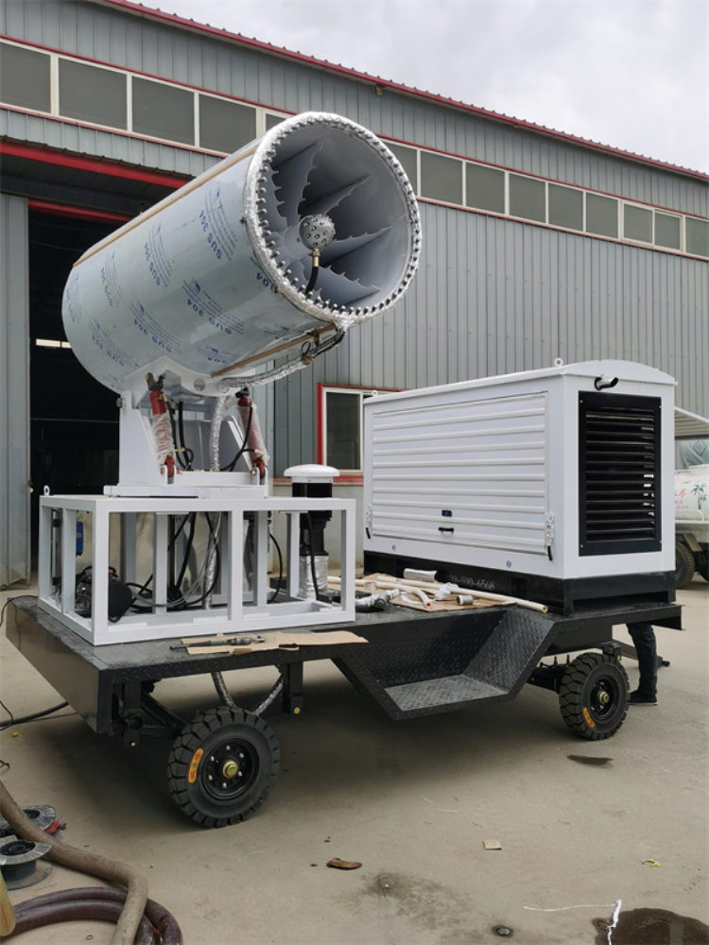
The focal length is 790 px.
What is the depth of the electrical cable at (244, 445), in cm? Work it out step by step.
Endpoints: (250, 402), (226, 471)
Real size ≈ 40.4 cm
Size in pixels = √((250 − 226)² + (471 − 402)²) = 73 px
Distance = focal length × real size ÷ size in pixels = 790 × 40.4 ÷ 73 = 437.2 cm
